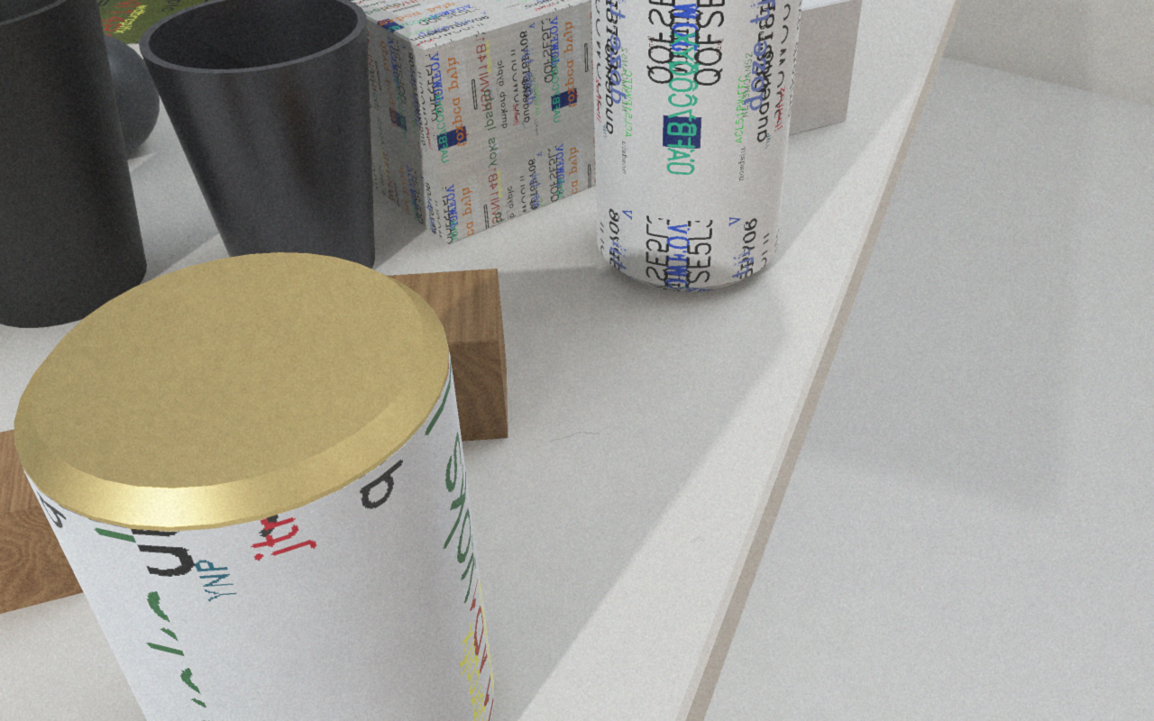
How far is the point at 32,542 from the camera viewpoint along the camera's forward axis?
269mm

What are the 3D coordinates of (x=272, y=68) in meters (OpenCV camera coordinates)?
(-0.094, -0.091, 0.325)

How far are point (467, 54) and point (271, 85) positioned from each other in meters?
0.08

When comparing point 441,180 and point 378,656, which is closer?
point 378,656

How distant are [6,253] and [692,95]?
23.8 cm

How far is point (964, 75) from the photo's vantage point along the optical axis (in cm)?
283.1

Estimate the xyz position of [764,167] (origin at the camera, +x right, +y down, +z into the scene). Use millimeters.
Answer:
(64, -66, 359)

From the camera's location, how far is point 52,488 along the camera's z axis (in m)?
0.16

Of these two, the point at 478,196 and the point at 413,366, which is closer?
the point at 413,366

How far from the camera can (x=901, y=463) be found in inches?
65.49

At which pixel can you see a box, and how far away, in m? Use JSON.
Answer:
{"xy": [480, 107], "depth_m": 0.395}

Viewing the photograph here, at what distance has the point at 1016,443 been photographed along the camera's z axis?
5.547 feet

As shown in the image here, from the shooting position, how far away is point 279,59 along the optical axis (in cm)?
39.1

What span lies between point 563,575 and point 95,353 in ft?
0.46

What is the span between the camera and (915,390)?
180.3cm

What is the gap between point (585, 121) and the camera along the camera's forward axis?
431 millimetres

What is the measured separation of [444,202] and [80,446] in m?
0.25

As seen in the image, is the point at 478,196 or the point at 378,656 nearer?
the point at 378,656
